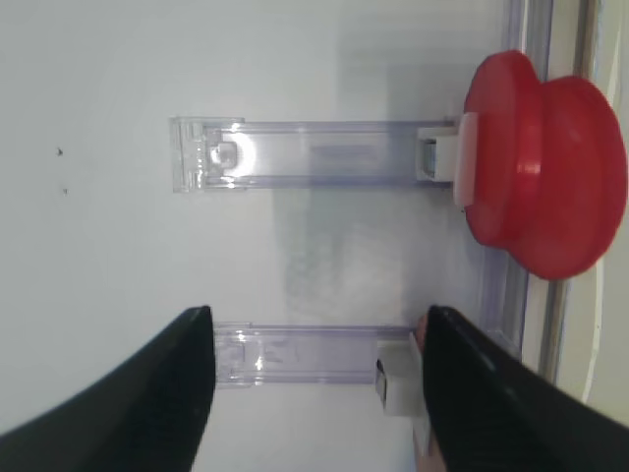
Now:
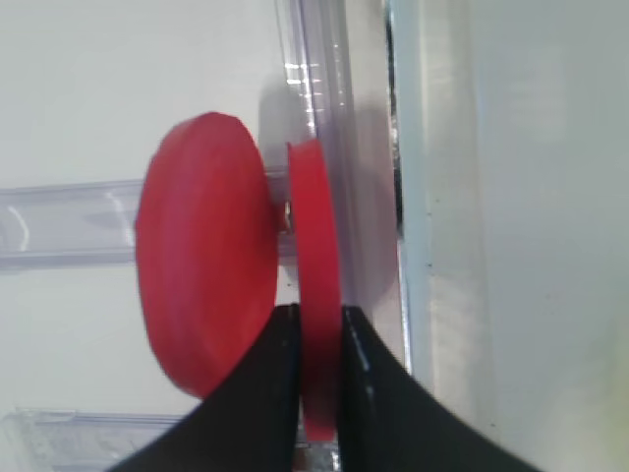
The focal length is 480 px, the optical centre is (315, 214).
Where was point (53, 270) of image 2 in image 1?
[270, 193]
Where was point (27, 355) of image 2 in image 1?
[221, 269]
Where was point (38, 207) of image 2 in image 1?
[273, 139]
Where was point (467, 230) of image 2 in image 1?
hidden
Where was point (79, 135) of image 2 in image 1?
[325, 84]
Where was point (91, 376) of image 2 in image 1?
[277, 288]
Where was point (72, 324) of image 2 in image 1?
[272, 241]
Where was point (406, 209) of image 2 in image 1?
hidden
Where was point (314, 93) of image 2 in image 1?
hidden
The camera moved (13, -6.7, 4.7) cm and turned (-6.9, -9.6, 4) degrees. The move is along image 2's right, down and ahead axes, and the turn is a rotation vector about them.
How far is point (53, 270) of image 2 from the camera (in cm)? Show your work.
Same point in image 1: (270, 193)
Lens distortion: small
Corrected for the turn = (270, 193) rotated by (6.9, 9.6, -4) degrees = (347, 135)
Disparity in x = 347 - 53 = 294 px
Pixels from centre = 347 - 315 = 32 px
Depth = (focal length × move right - pixels from centre × move ahead) / disparity = (480 × 13 - 32 × 4.7) / 294 = (6240 - 150.4) / 294 = 6089.6 / 294 = 20.7 cm
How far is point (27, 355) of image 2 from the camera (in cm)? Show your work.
Same point in image 1: (221, 269)
Lens distortion: small
Corrected for the turn = (221, 269) rotated by (6.9, 9.6, -4) degrees = (305, 214)
Disparity in x = 305 - 27 = 278 px
Pixels from centre = 305 - 315 = -10 px
Depth = (focal length × move right - pixels from centre × move ahead) / disparity = (480 × 13 - (-10) × 4.7) / 278 = (6240 - (-47)) / 278 = 6287 / 278 = 22.6 cm
